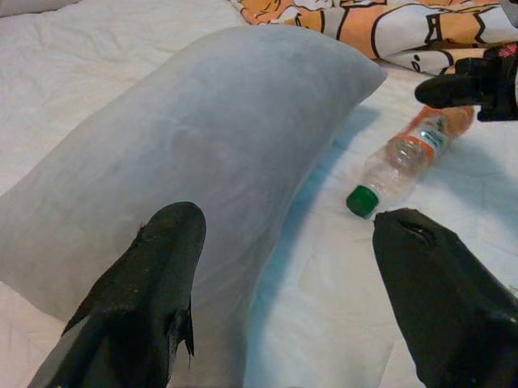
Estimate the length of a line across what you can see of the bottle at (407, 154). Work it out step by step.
Real size ≈ 5.1 cm
Opposite edges: (392, 138), (425, 172)
Size in the image = √((425 - 392)² + (172 - 138)²) = 47 px
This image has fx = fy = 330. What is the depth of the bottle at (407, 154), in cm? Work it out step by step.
Depth = focal length · real size / size in the image = 330 · 5.1 / 47 = 35.8 cm
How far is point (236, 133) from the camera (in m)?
0.237
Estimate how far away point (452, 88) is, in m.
0.264
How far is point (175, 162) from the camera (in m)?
0.219
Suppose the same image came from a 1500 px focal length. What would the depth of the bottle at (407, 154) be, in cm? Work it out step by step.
Depth = focal length · real size / size in the image = 1500 · 5.1 / 47 = 162.8 cm
